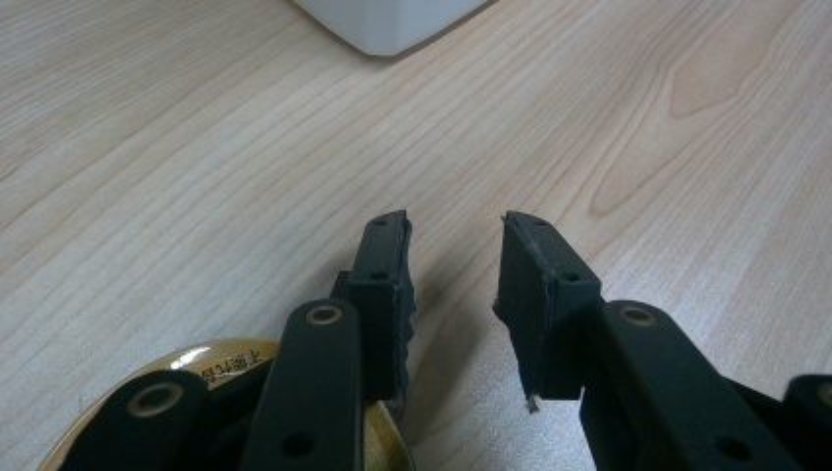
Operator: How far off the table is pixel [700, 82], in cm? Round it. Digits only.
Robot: 0
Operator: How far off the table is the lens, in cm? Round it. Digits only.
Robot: 11
